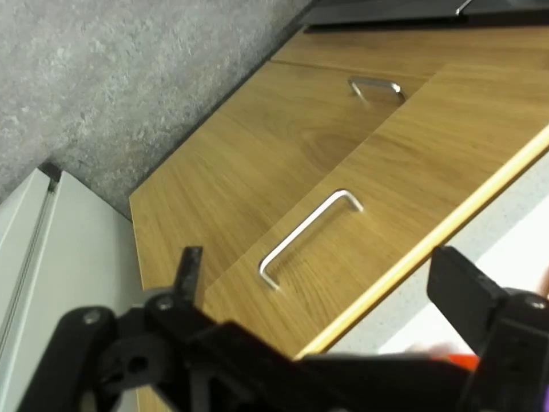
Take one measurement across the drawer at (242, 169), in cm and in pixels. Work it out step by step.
Actual span ≈ 44.6 cm
Edges: (140, 266), (346, 72)
Span in the image = √((346 - 140)² + (266 - 72)²) = 283 px
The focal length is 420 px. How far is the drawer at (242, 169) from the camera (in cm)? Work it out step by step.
Depth = focal length × actual span / span in the image = 420 × 44.6 / 283 = 66.2 cm
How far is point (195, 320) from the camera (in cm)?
10.6
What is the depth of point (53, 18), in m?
0.94
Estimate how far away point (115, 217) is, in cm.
105.0
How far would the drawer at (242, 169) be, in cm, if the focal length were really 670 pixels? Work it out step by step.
Depth = focal length × actual span / span in the image = 670 × 44.6 / 283 = 105.6 cm
